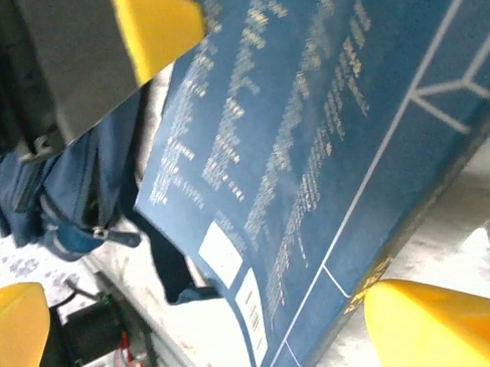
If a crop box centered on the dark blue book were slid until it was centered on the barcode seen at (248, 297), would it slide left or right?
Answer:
left
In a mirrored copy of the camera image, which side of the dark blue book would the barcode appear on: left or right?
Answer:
right
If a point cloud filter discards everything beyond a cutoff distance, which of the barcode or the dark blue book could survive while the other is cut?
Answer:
the dark blue book
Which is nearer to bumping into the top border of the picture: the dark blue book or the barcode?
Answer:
the dark blue book
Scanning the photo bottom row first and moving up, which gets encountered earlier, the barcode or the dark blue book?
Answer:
the barcode
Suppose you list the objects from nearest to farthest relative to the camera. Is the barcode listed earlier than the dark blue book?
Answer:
no
